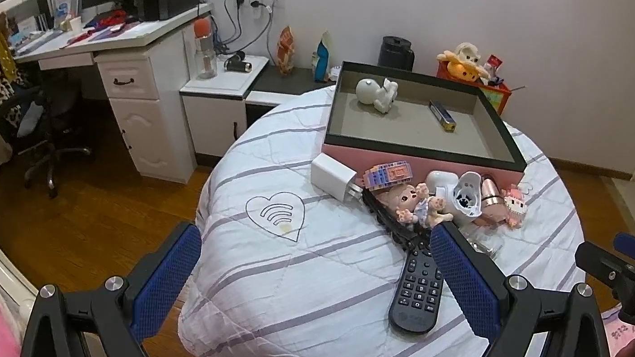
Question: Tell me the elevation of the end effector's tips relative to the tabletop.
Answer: 0.139m

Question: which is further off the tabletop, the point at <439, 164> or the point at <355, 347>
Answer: The point at <439, 164>

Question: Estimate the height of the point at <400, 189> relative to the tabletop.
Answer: 0.028m

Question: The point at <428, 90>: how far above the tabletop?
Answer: 0.026m

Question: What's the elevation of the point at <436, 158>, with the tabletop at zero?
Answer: 0.045m

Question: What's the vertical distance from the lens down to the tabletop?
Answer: 0.247m

